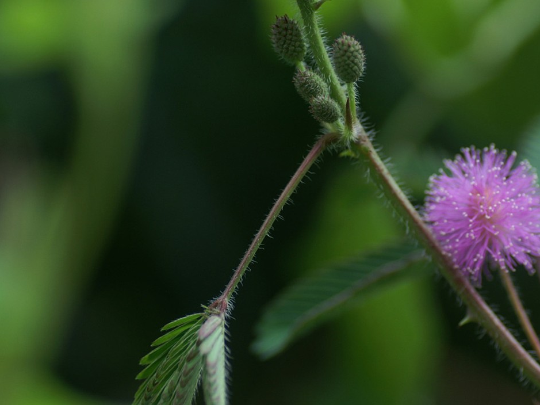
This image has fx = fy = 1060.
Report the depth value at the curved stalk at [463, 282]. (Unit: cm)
About 12.8 cm.

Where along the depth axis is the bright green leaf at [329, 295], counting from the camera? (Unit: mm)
Around 166 mm.

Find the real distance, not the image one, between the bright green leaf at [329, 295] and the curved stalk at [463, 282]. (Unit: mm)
That's roughly 42 mm.

